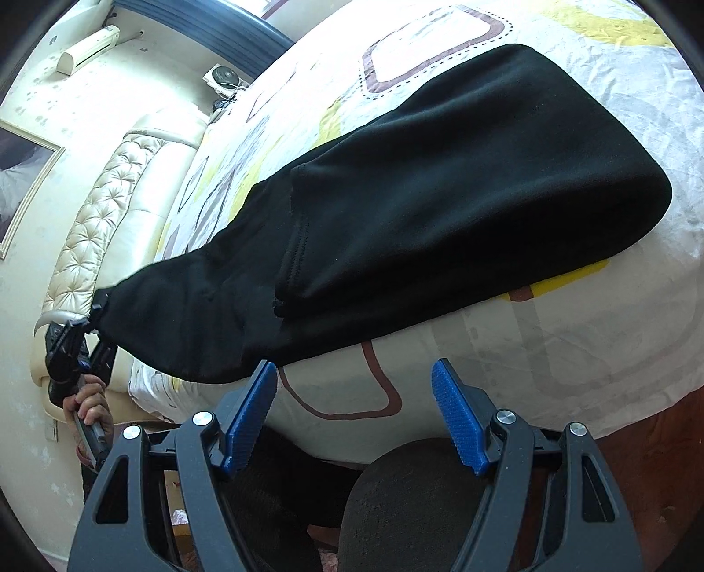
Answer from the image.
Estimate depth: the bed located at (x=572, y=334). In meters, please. 0.097 meters.
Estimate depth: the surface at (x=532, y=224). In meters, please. 0.098 meters.
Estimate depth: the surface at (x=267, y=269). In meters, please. 0.264 meters.
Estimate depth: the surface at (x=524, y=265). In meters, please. 0.108 meters.
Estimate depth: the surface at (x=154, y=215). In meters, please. 1.036 meters.
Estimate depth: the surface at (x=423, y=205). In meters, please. 0.136 meters.
